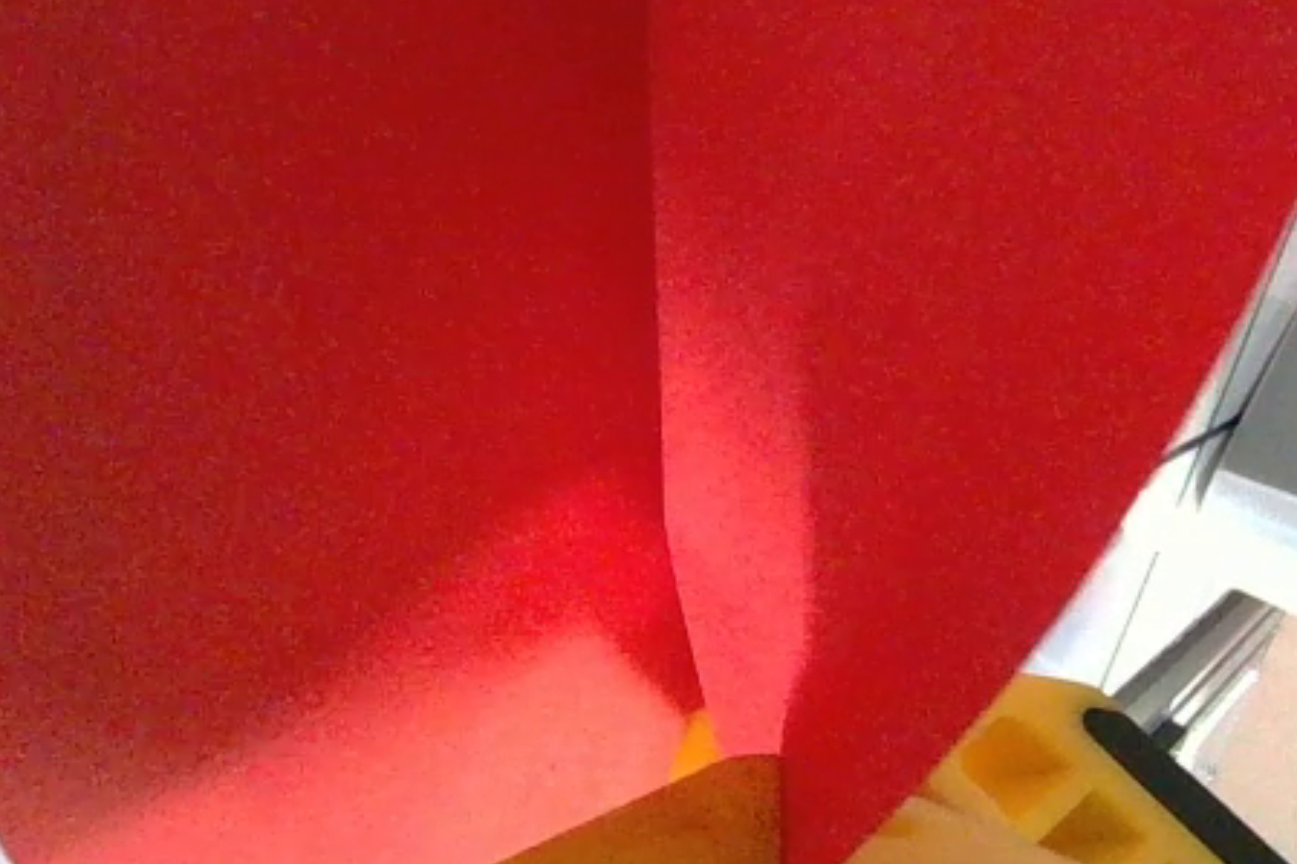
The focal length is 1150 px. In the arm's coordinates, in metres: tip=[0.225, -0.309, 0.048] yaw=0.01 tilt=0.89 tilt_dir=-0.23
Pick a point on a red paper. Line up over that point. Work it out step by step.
Red paper: pixel (258, 400)
Spot straight below the gripper: (499, 615)
Offset right in the picture ≈ -0.015 m
Offset up in the picture ≈ 0.034 m
Picture right, in the arm's axes = (cos(yaw), sin(yaw)) = (cos(0.01), sin(0.01)) = (1.000, 0.010)
Picture up, in the arm's axes = (-sin(yaw), cos(yaw)) = (-0.010, 1.000)
Move = offset right × picture right + offset up × picture up = -0.015 × (1.000, 0.010) + 0.034 × (-0.010, 1.000) = (-0.015, 0.034) m
Goal = tip + move = (0.225, -0.309) + (-0.015, 0.034) = (0.210, -0.275) m
Distance to move = √((-0.015)² + 0.034²) = 0.037 m
Lined up already (within 0.02 m)? 0.037 ≥ 0.02, so no
